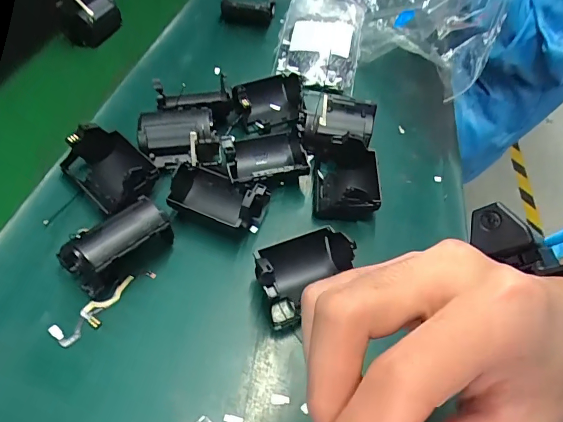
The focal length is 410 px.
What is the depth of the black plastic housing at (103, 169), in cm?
33.9
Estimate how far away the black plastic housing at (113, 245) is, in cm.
29.1
